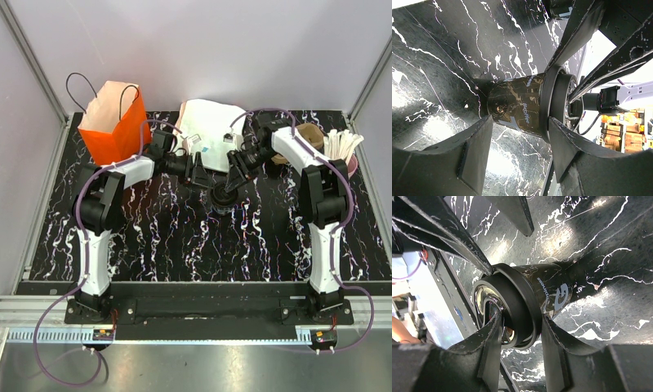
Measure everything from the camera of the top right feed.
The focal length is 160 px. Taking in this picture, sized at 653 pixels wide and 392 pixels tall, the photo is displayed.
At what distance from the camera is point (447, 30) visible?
166 mm

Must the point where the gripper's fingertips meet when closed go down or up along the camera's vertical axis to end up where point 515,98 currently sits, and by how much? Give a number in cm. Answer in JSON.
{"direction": "up", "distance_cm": 2.1}

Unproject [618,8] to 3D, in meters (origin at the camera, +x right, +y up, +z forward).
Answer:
(0.083, 0.079, 0.136)

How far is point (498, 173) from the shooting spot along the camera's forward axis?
243 millimetres

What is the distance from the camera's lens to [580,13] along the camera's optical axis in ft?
0.436

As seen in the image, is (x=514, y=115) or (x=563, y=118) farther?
(x=514, y=115)

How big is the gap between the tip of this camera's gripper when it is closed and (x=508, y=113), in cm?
3.3

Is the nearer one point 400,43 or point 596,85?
point 400,43

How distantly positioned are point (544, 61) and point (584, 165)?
1.000ft

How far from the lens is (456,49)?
0.574 feet

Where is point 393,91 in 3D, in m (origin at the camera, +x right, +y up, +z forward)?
(-0.107, 0.006, 0.130)

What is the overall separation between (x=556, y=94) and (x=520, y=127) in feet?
0.181

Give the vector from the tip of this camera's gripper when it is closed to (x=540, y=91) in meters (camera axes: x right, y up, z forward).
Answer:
(0.018, 0.026, 0.001)

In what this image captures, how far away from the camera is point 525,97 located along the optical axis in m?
0.160

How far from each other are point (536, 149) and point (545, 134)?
7.71 inches

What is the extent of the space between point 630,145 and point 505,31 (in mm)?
3918

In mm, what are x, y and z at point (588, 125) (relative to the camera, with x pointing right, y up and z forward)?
(299, -119, 722)

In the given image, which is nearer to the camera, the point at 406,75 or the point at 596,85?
the point at 406,75

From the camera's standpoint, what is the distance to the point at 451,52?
0.171m

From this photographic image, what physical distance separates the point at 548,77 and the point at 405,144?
143mm

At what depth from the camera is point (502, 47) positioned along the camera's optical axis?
23.7 centimetres

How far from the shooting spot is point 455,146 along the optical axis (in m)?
0.075

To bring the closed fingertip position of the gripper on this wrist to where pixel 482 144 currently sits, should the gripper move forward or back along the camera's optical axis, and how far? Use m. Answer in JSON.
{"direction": "back", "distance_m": 0.038}

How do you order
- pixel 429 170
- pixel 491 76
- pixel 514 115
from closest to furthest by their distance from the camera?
pixel 429 170, pixel 514 115, pixel 491 76

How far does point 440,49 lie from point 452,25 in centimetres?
3.2

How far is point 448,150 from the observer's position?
67mm

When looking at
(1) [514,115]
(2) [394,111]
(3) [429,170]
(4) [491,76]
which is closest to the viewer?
(3) [429,170]
